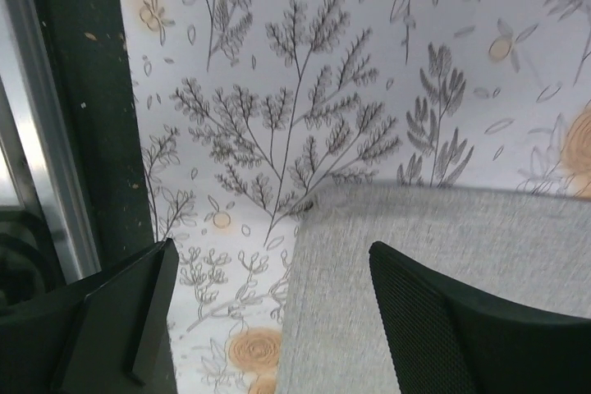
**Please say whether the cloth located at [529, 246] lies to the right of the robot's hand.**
Yes.

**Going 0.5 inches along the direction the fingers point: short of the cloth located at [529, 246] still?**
Yes.

